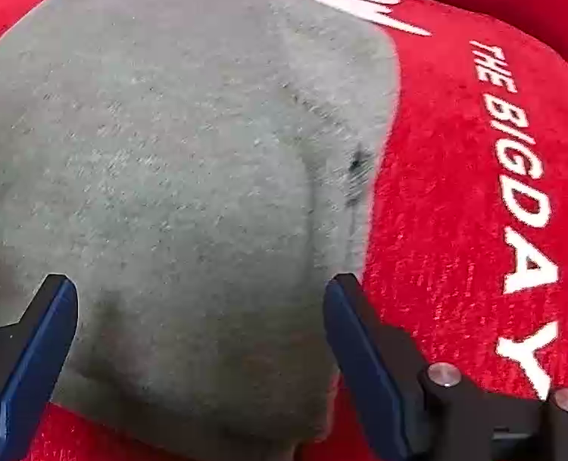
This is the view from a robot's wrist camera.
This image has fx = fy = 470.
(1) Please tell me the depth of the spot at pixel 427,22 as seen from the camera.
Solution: ~40.2 cm.
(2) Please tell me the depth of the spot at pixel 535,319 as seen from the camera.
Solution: ~19.4 cm.
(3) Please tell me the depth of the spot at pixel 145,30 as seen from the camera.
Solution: ~20.6 cm.
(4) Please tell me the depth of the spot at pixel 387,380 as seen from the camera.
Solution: ~8.6 cm.
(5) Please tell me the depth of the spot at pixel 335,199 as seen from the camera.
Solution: ~14.9 cm.
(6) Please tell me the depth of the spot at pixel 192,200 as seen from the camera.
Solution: ~15.2 cm.
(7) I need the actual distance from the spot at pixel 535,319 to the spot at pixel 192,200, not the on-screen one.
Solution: ~16.5 cm.
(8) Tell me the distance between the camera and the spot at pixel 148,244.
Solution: ~14.6 cm.
